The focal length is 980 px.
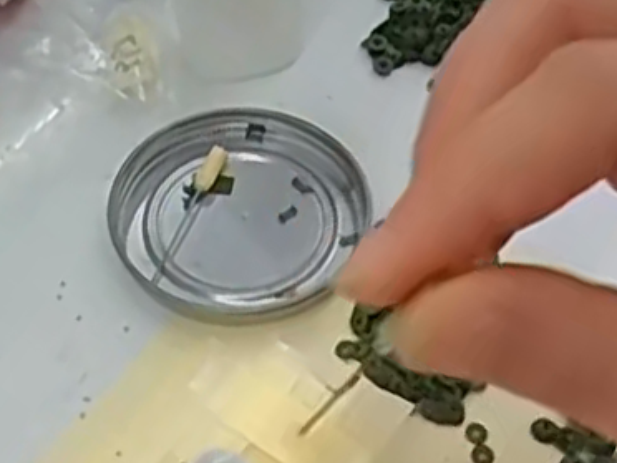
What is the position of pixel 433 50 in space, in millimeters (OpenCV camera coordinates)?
(45, -65, 354)

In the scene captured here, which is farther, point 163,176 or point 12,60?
point 12,60

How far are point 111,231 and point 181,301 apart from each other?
3.2 centimetres

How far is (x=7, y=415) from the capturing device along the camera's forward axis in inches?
10.55

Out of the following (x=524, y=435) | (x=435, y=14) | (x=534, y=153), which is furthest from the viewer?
(x=435, y=14)

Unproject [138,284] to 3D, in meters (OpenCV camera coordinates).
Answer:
(-0.051, 0.016, 0.291)

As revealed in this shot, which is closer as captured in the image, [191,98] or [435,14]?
[191,98]

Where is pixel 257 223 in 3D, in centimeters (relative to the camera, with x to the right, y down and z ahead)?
(-1.6, -0.3, 31.2)

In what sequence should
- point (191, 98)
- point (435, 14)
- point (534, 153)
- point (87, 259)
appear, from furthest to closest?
1. point (435, 14)
2. point (191, 98)
3. point (87, 259)
4. point (534, 153)

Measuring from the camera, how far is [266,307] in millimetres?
291

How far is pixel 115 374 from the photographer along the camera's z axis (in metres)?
0.277

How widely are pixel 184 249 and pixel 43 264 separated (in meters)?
0.044

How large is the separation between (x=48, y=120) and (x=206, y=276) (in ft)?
0.294

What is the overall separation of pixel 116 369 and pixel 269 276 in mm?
54

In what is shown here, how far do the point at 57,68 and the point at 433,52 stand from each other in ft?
0.443

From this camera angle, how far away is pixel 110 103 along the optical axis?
0.334m

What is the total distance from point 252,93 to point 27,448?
0.475ft

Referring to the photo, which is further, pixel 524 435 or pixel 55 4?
pixel 55 4

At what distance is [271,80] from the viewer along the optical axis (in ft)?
1.134

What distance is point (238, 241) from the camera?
30.6cm

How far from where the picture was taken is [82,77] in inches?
13.45

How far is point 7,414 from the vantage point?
26.8cm

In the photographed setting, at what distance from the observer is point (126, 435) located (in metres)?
0.266
